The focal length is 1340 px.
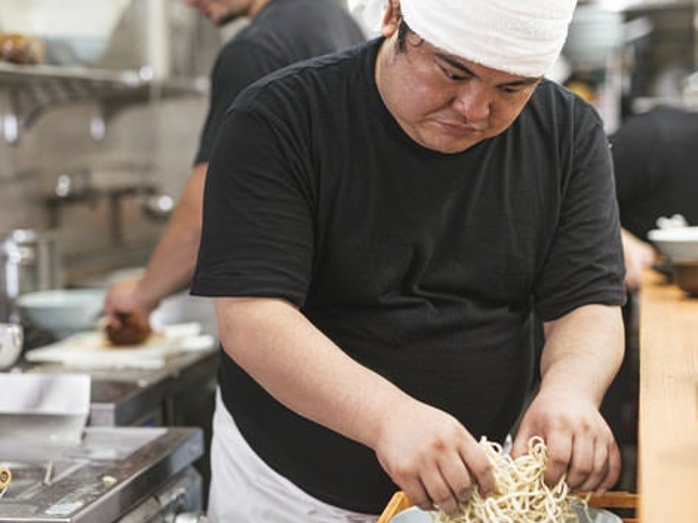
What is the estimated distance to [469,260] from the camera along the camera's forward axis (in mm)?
2061

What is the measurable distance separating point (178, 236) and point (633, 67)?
19.6ft

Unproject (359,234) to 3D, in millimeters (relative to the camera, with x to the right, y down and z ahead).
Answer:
(15, -40, 2012)

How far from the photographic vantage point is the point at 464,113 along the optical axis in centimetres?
184

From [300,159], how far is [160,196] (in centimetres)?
306

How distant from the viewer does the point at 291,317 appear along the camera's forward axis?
6.06ft

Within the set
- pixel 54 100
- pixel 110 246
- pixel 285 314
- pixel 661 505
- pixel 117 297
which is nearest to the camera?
pixel 661 505

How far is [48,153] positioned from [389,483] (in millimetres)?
2399

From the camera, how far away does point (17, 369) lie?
3076 mm

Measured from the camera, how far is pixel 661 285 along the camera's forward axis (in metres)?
3.11

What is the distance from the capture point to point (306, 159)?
6.47 ft

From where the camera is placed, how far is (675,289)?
119 inches

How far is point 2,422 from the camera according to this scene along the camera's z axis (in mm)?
2588

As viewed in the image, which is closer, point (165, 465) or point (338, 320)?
point (338, 320)

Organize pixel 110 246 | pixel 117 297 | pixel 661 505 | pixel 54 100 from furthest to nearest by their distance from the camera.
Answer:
pixel 110 246 → pixel 54 100 → pixel 117 297 → pixel 661 505

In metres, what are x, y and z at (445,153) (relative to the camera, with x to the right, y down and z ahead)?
(0.14, -0.16, 2.02)

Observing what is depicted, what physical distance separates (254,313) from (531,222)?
0.48 m

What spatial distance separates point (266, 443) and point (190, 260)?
1.05m

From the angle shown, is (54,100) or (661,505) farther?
(54,100)

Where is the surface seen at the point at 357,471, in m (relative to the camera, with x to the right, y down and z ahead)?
(0.01, 0.33, 2.14)

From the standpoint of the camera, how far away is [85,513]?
2064 mm

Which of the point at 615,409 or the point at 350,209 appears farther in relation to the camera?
the point at 615,409

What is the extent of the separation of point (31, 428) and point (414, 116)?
1.11 m
